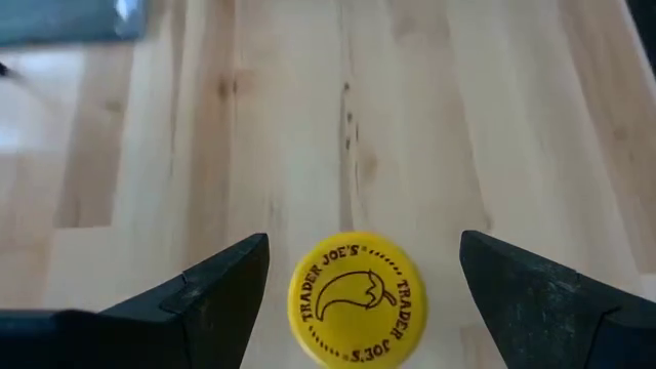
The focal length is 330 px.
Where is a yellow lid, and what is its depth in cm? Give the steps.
Location: (356, 300)
Edges: (288, 299), (425, 299)
Size in the image = 425 − 288 = 137 px
True size ≈ 4.8 cm
Distance from the camera = focal length × true size / size in the image = 330 × 4.8 / 137 = 11.6 cm
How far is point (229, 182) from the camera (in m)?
0.244
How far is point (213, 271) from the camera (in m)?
0.077
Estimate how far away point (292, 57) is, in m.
0.271
